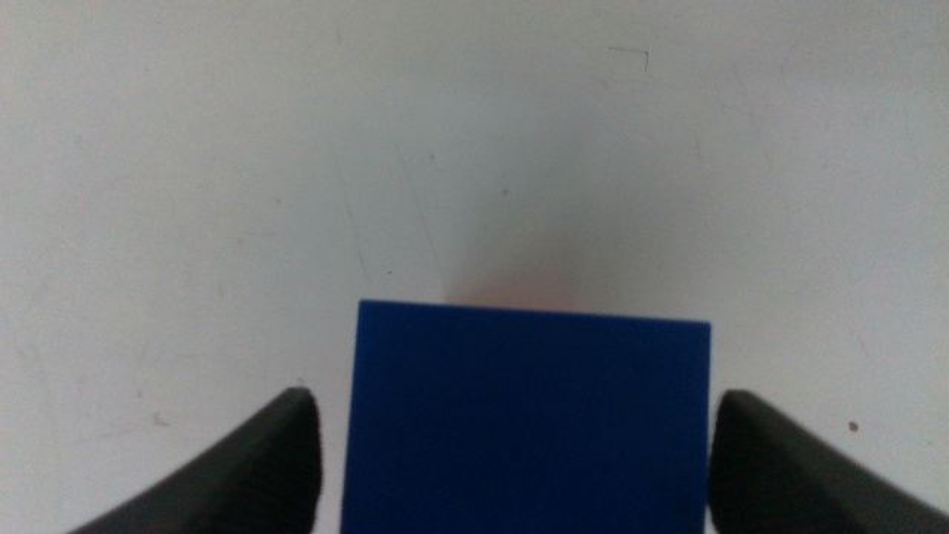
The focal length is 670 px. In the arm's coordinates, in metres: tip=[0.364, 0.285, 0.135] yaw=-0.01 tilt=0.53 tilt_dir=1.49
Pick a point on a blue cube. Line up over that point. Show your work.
Blue cube: at (527, 423)
Spot straight below the gripper: (506, 451)
Gap right in the picture ≈ 0.002 m
Gap up in the picture ≈ 0.006 m
Picture right, in the arm's axes = (cos(yaw), sin(yaw)) = (cos(-0.01), sin(-0.01)) = (1.000, -0.010)
Picture up, in the arm's axes = (-sin(yaw), cos(yaw)) = (0.010, 1.000)
Move = gap right * picture right + gap up * picture up = 0.002 * (1.000, -0.010) + 0.006 * (0.010, 1.000) = (0.002, 0.006) m
Goal = tip + move = (0.364, 0.285) + (0.002, 0.006) = (0.366, 0.291) m
Distance to move = sqrt(0.002^2 + 0.006^2) = 0.006 m
Lined up to begin with (within 0.02 m)? 0.006 < 0.02, so yes
